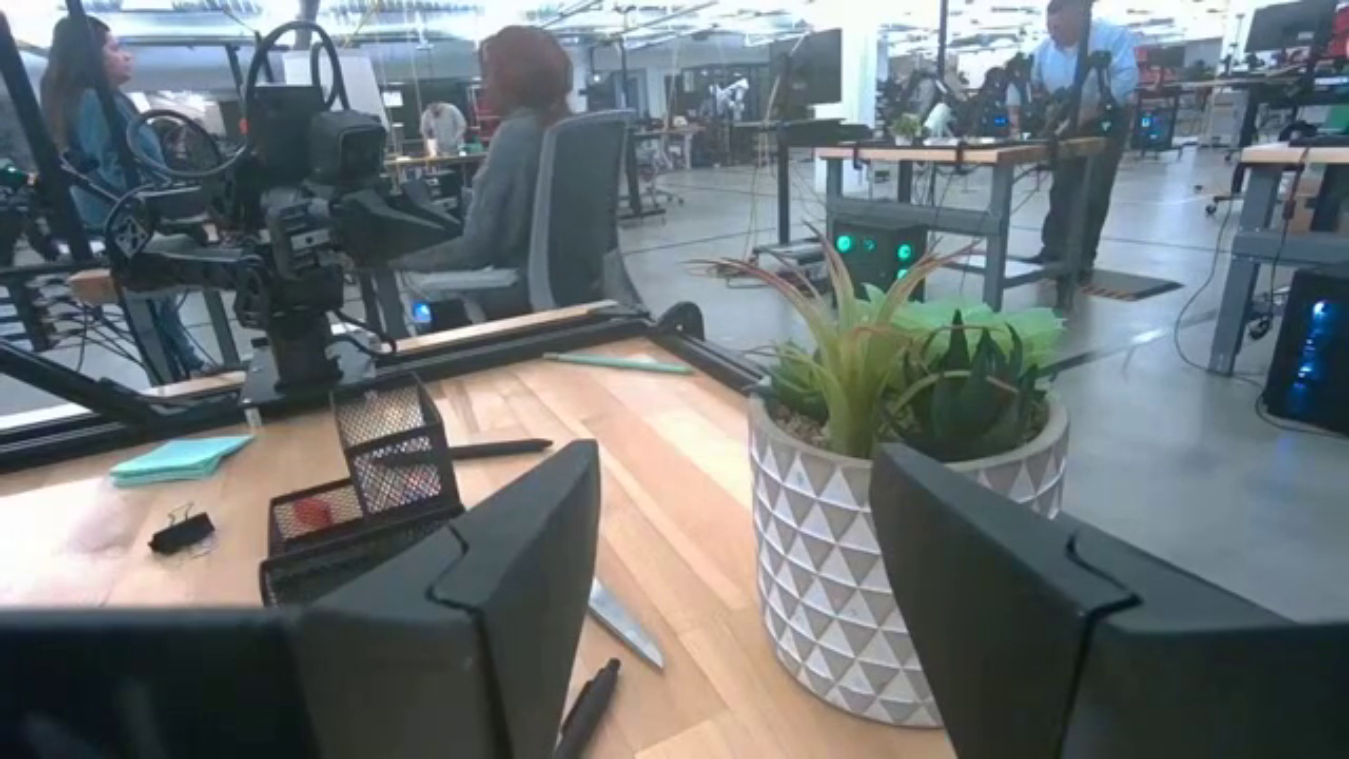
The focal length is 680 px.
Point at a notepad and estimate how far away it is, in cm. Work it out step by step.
Location: (184, 460)
Edge pixels: (114, 467), (227, 456)
Size in the image = √((227 − 114)² + (467 − 456)²) = 114 px
True size ≈ 8.8 cm
Distance from the camera = focal length × true size ÷ size in the image = 680 × 8.8 ÷ 114 = 52.5 cm
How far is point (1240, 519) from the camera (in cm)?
169.0
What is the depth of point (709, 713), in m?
0.30
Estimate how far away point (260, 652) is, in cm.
3.4
